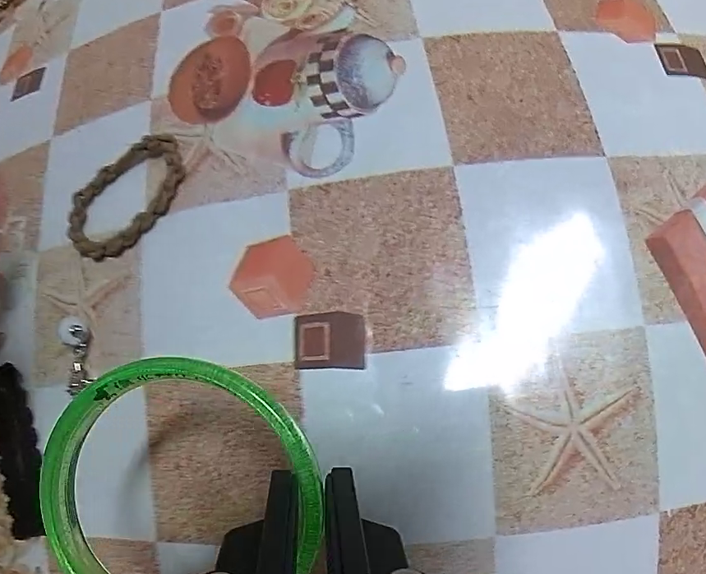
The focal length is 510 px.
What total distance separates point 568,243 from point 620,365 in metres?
0.047

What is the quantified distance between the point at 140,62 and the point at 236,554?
0.790 ft

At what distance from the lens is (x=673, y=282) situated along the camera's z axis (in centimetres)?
16.1

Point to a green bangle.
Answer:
(89, 423)

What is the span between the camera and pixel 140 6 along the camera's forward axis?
0.243m

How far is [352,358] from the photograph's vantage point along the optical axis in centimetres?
17.4

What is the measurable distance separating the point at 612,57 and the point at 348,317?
0.165 meters

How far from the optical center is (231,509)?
167 mm

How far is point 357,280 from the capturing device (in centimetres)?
18.0

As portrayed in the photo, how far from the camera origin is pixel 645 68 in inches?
7.21

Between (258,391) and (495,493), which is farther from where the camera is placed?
(495,493)

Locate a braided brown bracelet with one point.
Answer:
(126, 210)

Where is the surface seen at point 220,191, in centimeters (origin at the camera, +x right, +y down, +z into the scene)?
(-5.3, -4.0, 19.9)

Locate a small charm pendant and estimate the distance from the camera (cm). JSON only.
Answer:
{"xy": [73, 344], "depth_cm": 19.2}

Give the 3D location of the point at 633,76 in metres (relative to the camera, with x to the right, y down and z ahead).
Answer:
(0.123, -0.096, 0.183)

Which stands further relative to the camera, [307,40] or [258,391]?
[307,40]

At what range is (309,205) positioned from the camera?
0.191 metres

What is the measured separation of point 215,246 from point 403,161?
0.080 metres

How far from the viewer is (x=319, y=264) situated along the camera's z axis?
7.26 inches

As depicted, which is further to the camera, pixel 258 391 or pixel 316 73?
pixel 316 73
